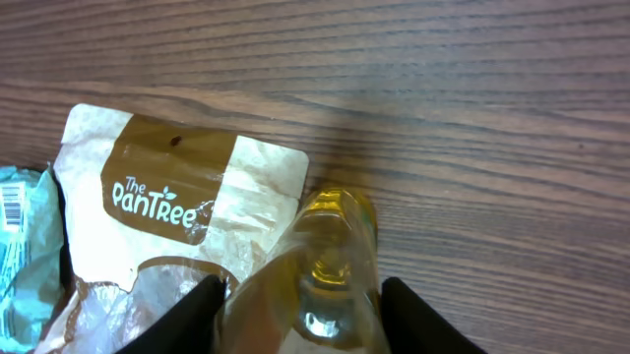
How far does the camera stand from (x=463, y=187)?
17.6cm

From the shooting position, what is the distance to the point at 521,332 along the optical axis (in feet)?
0.59

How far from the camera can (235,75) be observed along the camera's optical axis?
0.19 metres

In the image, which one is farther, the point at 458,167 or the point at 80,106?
the point at 80,106

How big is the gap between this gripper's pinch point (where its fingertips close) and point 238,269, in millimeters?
99

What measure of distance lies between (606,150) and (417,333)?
0.550 feet

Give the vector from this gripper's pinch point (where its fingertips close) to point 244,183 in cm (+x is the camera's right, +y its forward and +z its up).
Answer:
(-3.8, 8.4, 3.1)

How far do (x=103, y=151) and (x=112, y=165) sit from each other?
1.2 cm

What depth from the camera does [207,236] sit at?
17.5 centimetres

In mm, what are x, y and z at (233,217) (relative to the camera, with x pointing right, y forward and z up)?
(-43, 176, -23)

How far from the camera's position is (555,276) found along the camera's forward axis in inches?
6.82

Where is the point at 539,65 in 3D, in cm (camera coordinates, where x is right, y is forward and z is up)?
(11.7, 16.2, 5.7)

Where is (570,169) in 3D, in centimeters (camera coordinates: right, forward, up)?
(13.5, 16.5, 0.3)

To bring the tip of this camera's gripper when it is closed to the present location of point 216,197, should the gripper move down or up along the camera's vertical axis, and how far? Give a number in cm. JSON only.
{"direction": "up", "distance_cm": 2.3}

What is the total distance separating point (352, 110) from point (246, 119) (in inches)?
2.49

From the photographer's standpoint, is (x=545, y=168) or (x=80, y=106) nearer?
(x=545, y=168)

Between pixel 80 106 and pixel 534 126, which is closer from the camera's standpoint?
pixel 534 126

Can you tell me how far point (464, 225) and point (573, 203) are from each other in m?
0.06

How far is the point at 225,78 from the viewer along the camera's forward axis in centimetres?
19.0

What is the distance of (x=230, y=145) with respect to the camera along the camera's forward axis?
0.611 feet

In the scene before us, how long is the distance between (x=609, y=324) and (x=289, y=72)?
22.3 centimetres

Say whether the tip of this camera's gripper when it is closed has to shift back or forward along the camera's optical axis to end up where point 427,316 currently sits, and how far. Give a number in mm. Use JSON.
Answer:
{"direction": "back", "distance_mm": 26}

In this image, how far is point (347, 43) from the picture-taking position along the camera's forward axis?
0.18m

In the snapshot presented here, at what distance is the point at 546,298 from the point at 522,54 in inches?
5.24

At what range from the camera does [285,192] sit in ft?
0.61
